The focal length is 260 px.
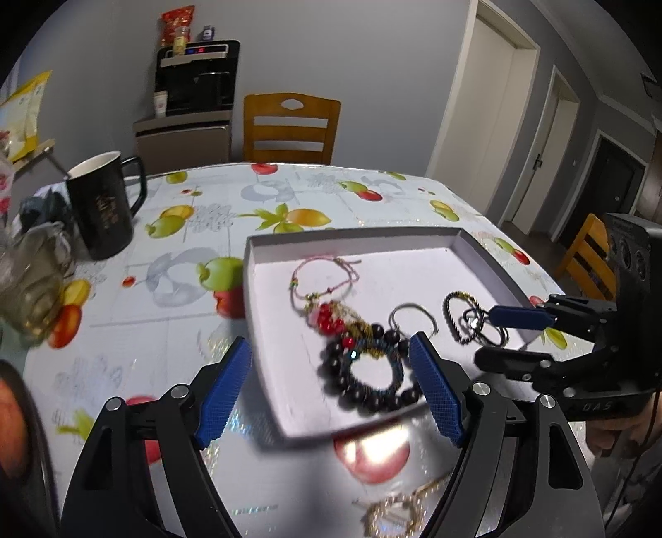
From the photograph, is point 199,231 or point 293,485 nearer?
point 293,485

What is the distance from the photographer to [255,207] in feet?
1.166

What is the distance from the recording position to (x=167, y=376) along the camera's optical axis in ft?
0.508

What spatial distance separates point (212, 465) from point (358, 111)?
4.904 feet

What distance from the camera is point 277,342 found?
0.197 meters

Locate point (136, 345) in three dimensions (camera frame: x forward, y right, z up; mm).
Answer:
(164, -166, -61)

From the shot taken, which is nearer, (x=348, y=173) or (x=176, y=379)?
(x=176, y=379)

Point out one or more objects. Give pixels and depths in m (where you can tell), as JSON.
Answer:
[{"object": "black mug", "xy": [104, 203]}, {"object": "gold chain", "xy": [397, 511]}, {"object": "dark bead bracelet", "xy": [364, 373]}, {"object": "wooden chair", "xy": [292, 128], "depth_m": 0.958}, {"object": "pink cord bracelet", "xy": [327, 275]}, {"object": "grey tray", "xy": [253, 302]}]

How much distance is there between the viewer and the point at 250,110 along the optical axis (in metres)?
0.843

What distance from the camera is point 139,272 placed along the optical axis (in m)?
0.223

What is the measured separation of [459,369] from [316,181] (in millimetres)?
438

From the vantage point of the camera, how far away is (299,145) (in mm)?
1077

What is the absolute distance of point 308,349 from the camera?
0.198 m

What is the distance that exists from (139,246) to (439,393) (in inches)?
13.37

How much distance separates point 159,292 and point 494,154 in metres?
2.484

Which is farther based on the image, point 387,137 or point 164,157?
point 387,137

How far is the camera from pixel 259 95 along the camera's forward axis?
2.695 feet

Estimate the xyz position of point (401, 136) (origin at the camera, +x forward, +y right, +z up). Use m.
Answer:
(1.361, 0.424, 0.842)
